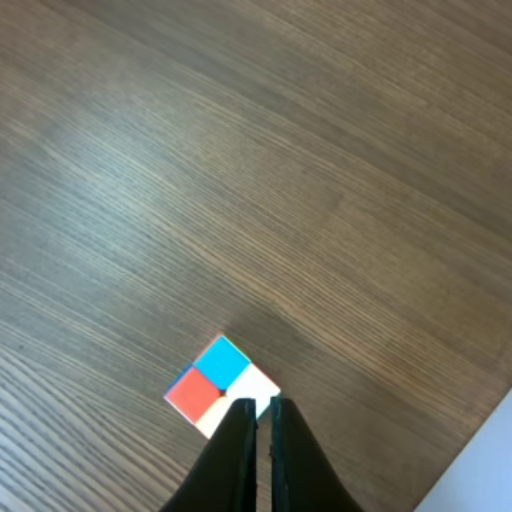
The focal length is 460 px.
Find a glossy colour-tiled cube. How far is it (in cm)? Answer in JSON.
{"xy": [221, 379], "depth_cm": 27.0}
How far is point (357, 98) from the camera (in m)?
0.35
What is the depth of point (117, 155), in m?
0.33
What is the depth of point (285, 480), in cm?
6.3
